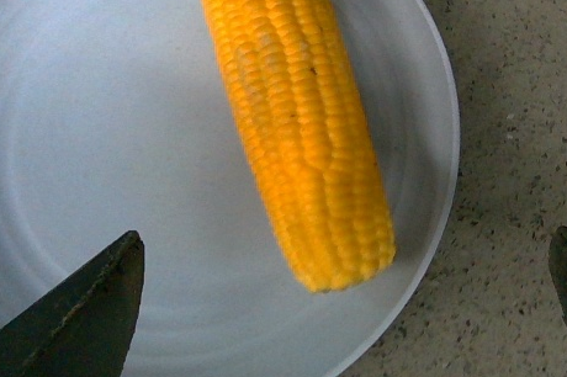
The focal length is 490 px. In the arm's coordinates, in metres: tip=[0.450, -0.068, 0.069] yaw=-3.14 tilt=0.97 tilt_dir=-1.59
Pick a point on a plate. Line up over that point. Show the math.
Plate: pixel (70, 178)
Where the gripper would land: (321, 288)
Offset right in the image ~ -0.102 m
Offset up in the image ~ 0.046 m
Image right, in the arm's axes = (cos(yaw), sin(yaw)) = (cos(-3.14), sin(-3.14)) = (-1.000, -0.002)
Image up, in the arm's axes = (-sin(yaw), cos(yaw)) = (0.002, -1.000)
Move = offset right * image right + offset up * image up = -0.102 * (-1.000, -0.002) + 0.046 * (0.002, -1.000) = (0.102, -0.046) m
Target = tip + move = (0.450, -0.068) + (0.102, -0.046) = (0.552, -0.114) m
Distance to move = sqrt(0.102**2 + (-0.046)**2) = 0.112 m
Lined up already (within 0.02 m)? 0.112 >= 0.02, so no
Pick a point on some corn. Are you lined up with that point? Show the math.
Corn: pixel (291, 89)
Where the gripper would land: (321, 288)
Offset right in the image ~ -0.012 m
Offset up in the image ~ 0.062 m
Image right, in the arm's axes = (cos(yaw), sin(yaw)) = (cos(-3.14), sin(-3.14)) = (-1.000, -0.002)
Image up, in the arm's axes = (-sin(yaw), cos(yaw)) = (0.002, -1.000)
Move = offset right * image right + offset up * image up = -0.012 * (-1.000, -0.002) + 0.062 * (0.002, -1.000) = (0.012, -0.062) m
Target = tip + move = (0.450, -0.068) + (0.012, -0.062) = (0.462, -0.130) m
Distance to move = sqrt(0.012**2 + (-0.062)**2) = 0.063 m
Lined up (within 0.02 m)? 0.063 >= 0.02, so no
